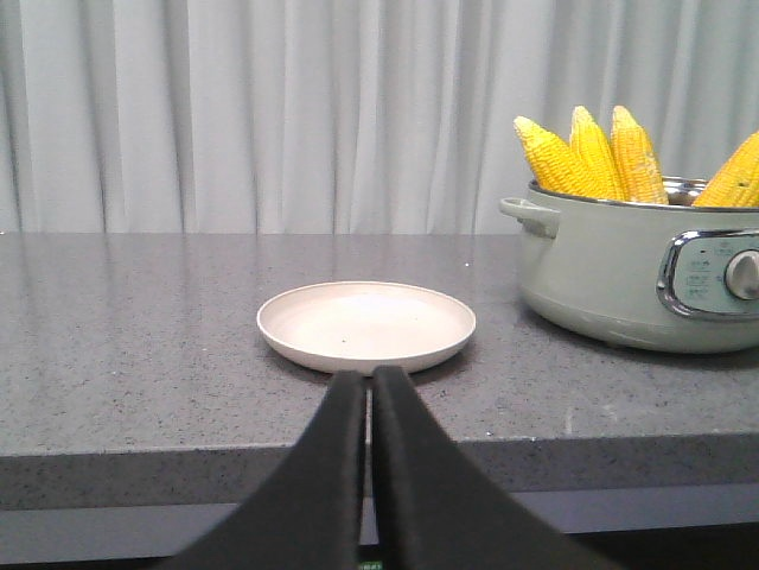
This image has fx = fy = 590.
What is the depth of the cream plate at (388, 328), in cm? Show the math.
Actual span ≈ 18.4 cm
Endpoints: (259, 328), (473, 328)
Apparent span = 473 − 259 = 214 px
Distance = focal length × actual span ÷ apparent span = 590 × 18.4 ÷ 214 = 50.7 cm
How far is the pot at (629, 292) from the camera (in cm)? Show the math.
Actual span ≈ 12.0 cm
Endpoints: (629, 203), (629, 344)
Apparent span = 344 − 203 = 141 px
Distance = focal length × actual span ÷ apparent span = 590 × 12.0 ÷ 141 = 50.2 cm
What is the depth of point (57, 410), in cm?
41.0
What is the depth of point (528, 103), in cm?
95.6
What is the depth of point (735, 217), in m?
0.46
